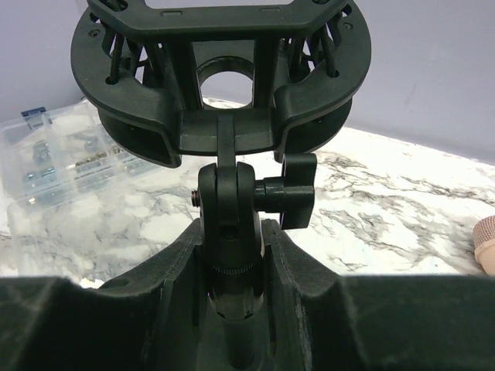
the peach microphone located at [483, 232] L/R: right
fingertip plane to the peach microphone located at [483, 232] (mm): 60
